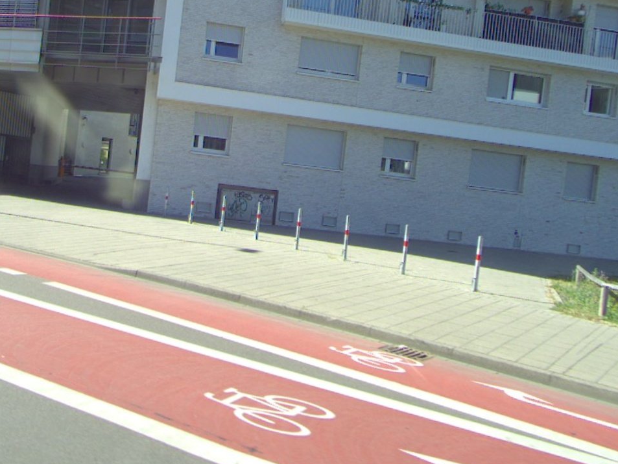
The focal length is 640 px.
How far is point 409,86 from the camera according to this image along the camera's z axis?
2400 cm

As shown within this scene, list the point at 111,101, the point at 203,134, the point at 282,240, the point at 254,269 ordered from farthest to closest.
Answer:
the point at 111,101 → the point at 203,134 → the point at 282,240 → the point at 254,269

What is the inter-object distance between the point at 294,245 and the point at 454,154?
1074cm

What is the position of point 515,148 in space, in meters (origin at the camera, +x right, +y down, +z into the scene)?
(7.69, -3.07, 25.82)

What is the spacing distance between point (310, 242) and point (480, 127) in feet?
32.0

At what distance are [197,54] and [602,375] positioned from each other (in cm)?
1711

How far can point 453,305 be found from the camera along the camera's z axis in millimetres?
10501

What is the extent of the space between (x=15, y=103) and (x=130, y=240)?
18.3 m

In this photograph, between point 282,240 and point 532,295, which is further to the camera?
point 282,240

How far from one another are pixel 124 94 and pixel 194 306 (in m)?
18.7

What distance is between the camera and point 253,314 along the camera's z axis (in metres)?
8.49

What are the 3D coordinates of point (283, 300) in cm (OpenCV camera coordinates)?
(-39, 93, 926)

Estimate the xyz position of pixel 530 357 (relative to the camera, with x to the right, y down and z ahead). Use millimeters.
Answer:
(2408, 1331, 7767)

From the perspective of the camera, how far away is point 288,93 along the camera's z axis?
22.4 meters

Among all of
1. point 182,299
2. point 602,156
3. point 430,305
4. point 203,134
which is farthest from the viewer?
point 602,156

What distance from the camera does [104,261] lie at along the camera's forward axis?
1090 centimetres

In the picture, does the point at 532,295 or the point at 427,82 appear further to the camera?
the point at 427,82

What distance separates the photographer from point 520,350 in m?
7.99

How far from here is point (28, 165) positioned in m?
28.8

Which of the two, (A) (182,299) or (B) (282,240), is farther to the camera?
(B) (282,240)

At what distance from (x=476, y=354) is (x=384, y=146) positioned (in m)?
17.4

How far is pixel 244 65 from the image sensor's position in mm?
21836

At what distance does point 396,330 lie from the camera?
325 inches
